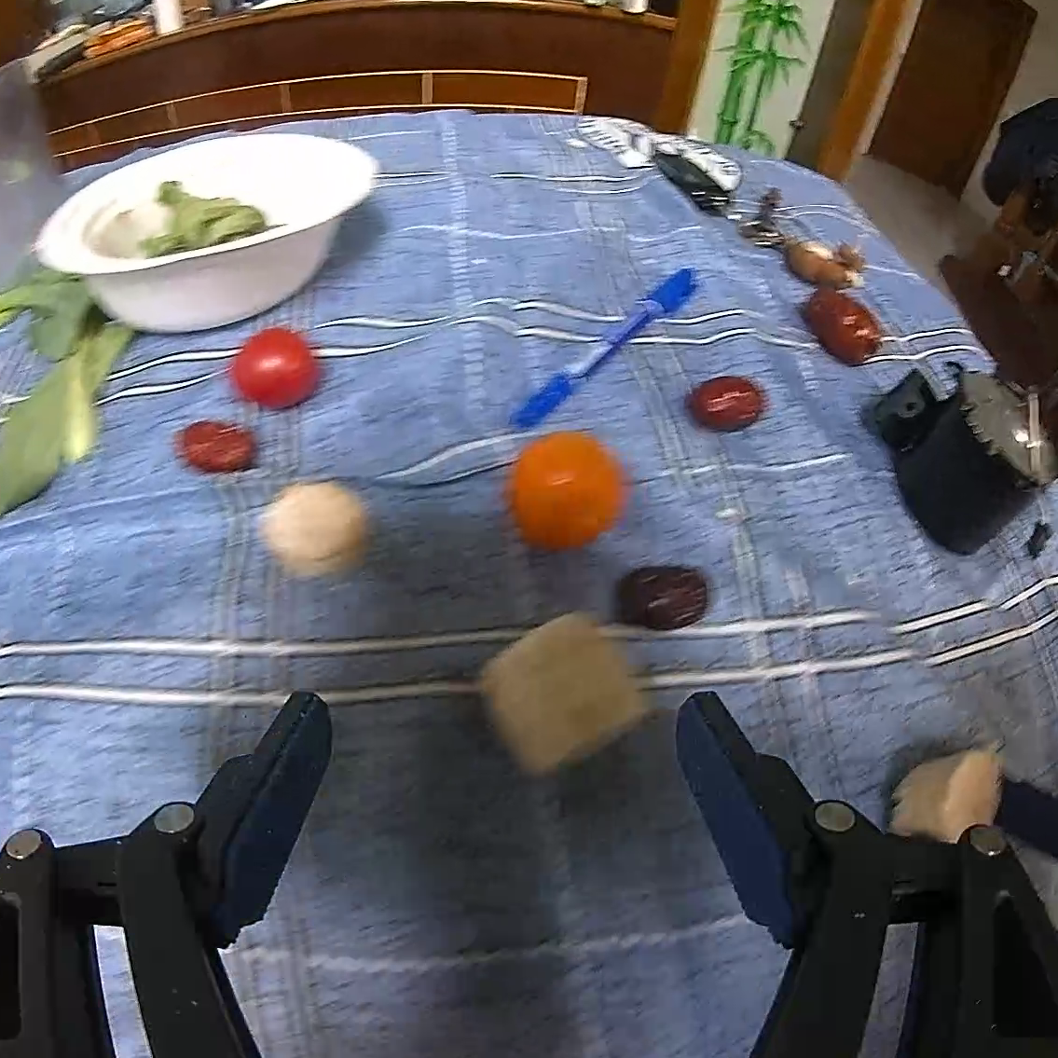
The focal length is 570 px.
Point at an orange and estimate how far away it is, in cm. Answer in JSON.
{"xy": [567, 493], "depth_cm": 15.3}
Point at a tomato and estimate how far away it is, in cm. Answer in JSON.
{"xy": [277, 371], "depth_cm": 17.6}
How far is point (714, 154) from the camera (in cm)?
35.3
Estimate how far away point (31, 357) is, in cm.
20.4
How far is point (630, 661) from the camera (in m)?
0.15
